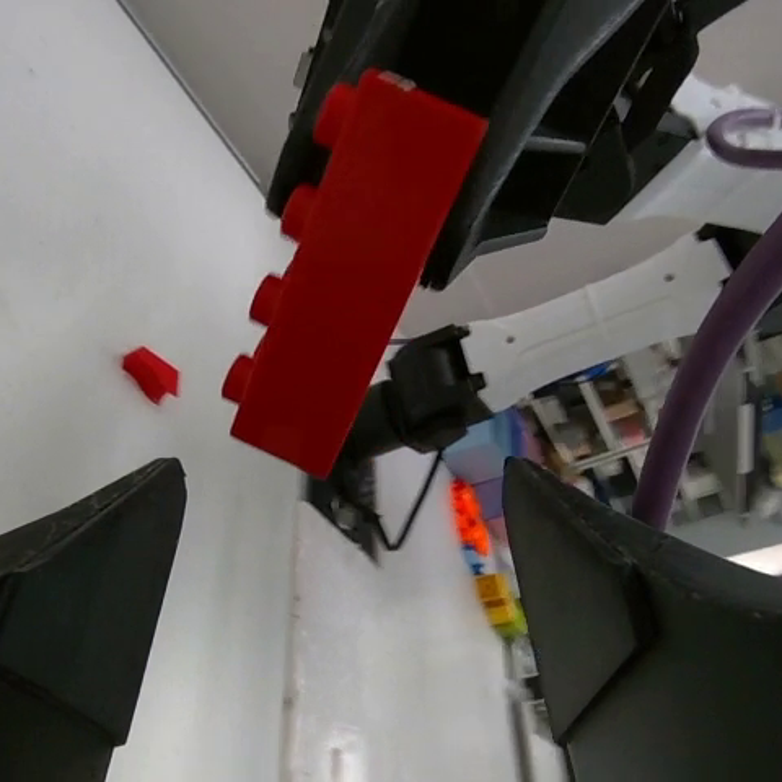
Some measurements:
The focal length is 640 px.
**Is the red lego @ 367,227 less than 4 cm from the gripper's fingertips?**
No.

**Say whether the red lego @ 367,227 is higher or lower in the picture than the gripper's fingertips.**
Higher.

